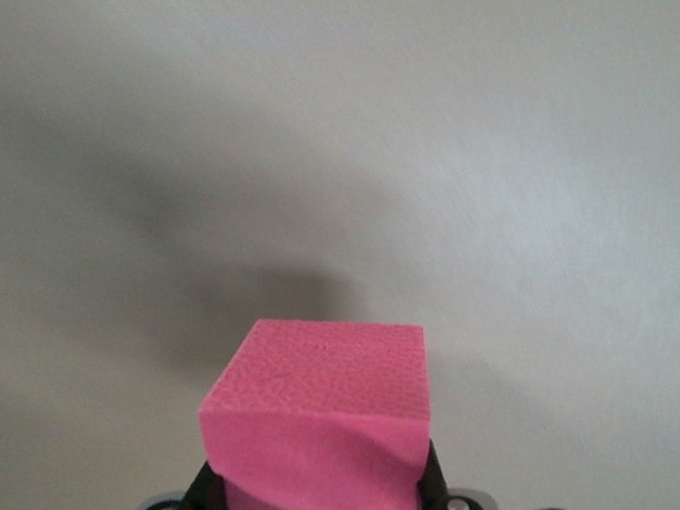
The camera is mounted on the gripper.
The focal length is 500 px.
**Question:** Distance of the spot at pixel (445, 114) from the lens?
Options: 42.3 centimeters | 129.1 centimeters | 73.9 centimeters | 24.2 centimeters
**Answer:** 24.2 centimeters

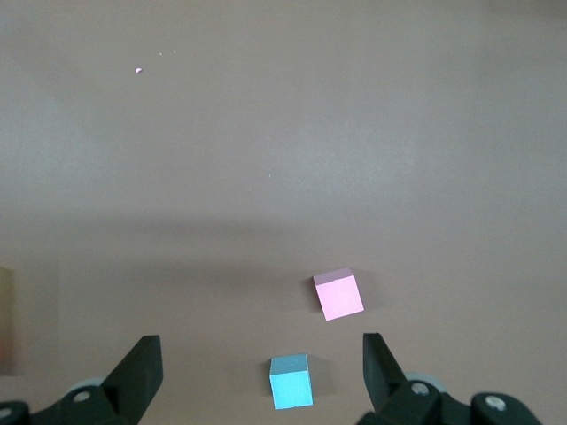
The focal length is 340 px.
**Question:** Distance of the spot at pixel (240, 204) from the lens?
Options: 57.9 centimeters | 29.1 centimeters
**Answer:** 57.9 centimeters

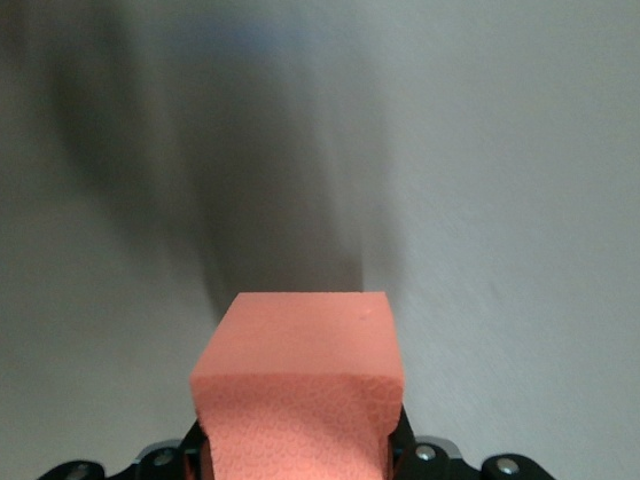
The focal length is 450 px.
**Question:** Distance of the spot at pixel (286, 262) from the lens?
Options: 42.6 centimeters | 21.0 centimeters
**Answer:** 21.0 centimeters

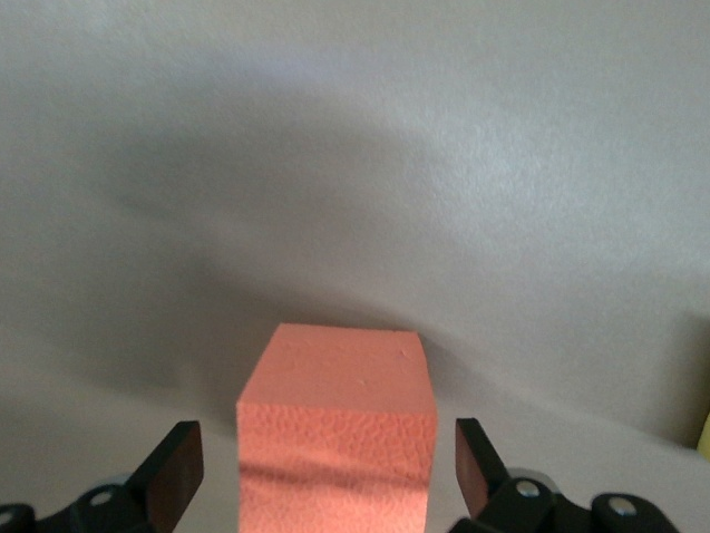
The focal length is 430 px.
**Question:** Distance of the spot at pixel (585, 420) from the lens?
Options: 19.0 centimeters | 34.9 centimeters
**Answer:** 19.0 centimeters

